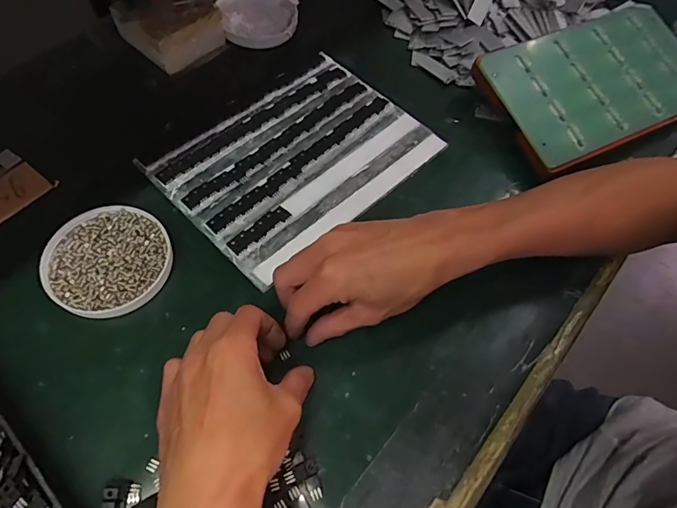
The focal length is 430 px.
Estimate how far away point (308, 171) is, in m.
0.424
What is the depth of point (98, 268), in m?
0.358
